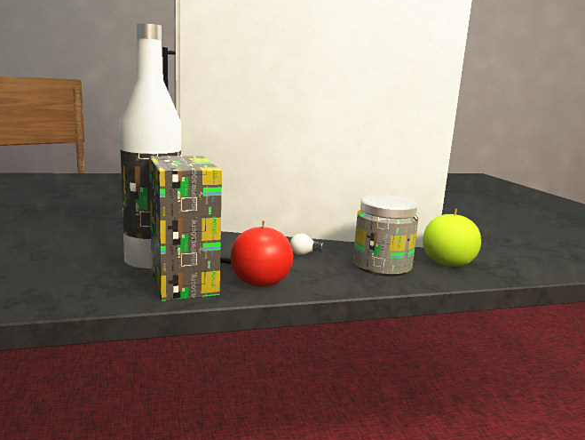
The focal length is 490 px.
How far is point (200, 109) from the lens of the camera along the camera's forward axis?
0.759 m

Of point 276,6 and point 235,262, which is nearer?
point 235,262

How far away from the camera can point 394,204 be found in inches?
25.77

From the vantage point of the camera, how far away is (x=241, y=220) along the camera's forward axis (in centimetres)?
80.2

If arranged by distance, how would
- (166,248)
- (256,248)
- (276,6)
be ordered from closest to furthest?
1. (166,248)
2. (256,248)
3. (276,6)

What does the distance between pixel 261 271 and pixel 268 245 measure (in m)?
0.031

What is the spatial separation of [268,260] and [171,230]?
0.115 m

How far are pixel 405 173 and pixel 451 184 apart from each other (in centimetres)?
60.5

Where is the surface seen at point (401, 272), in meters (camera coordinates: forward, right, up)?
(0.659, 0.144, -0.069)

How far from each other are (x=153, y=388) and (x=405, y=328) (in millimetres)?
958

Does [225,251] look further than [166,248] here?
Yes

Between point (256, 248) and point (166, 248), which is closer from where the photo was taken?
point (166, 248)

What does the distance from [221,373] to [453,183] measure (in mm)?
893

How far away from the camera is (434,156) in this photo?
74.9cm

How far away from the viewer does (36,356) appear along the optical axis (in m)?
1.568

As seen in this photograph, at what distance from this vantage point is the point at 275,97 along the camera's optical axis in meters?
0.745

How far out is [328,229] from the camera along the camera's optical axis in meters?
0.794

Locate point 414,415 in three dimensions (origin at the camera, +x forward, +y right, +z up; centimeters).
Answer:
(140.8, 34.2, -54.9)

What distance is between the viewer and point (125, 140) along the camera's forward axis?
602mm

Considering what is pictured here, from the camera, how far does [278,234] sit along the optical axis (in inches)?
23.34

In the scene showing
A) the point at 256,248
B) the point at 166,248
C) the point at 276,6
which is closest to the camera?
the point at 166,248

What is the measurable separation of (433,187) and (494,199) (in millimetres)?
474

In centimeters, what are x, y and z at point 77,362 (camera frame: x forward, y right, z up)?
(155.0, -67.8, -44.8)
